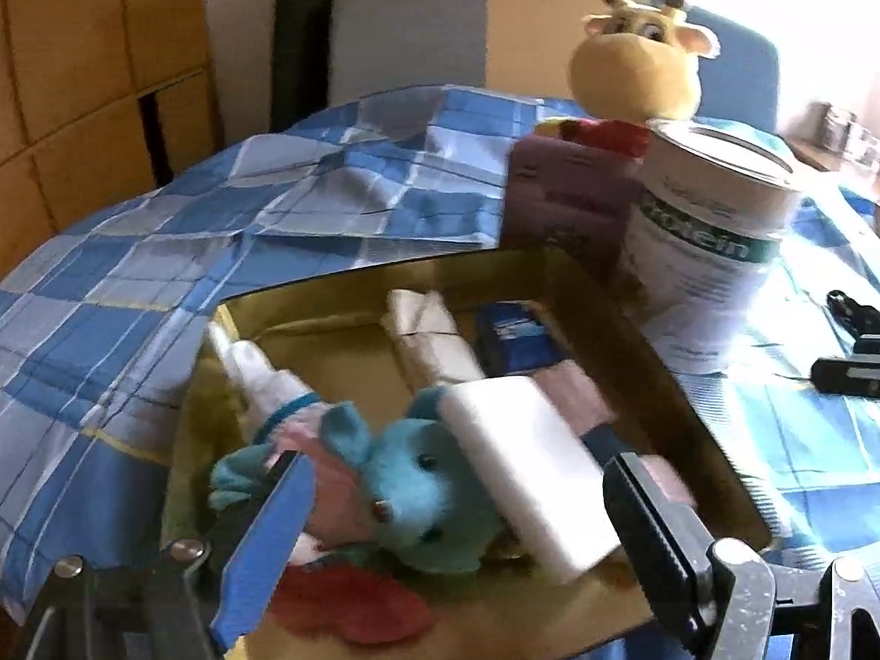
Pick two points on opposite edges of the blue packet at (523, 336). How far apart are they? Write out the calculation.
Actual size: about 5.2 cm
Endpoints: (475, 341), (550, 334)
Size in pixels = sqrt((550 - 475)^2 + (341 - 334)^2) = 75 px
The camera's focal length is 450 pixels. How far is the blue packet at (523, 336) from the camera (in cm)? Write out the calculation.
Depth = focal length * actual size / size in pixels = 450 * 5.2 / 75 = 31.2 cm
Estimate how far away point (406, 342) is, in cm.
29.6
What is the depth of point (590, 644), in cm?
17.5
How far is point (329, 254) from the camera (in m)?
0.441
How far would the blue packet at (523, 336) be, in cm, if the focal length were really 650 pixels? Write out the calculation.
Depth = focal length * actual size / size in pixels = 650 * 5.2 / 75 = 45.1 cm
